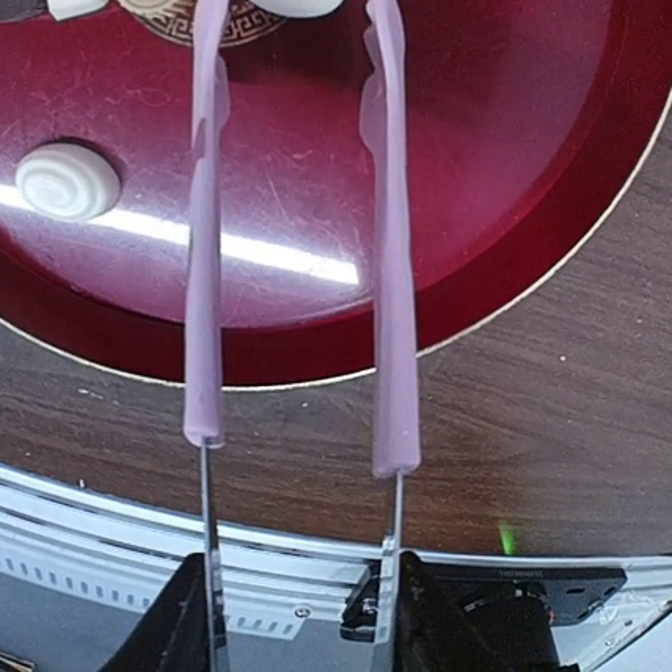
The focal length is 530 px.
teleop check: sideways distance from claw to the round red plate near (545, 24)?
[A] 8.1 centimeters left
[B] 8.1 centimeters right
B

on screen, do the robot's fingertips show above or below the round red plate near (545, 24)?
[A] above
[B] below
B

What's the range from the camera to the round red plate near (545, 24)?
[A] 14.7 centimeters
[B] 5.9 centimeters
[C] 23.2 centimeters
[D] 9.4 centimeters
A

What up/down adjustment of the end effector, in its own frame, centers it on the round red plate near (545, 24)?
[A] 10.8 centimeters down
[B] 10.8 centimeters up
B

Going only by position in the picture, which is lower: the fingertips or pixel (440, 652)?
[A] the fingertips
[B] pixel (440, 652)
B

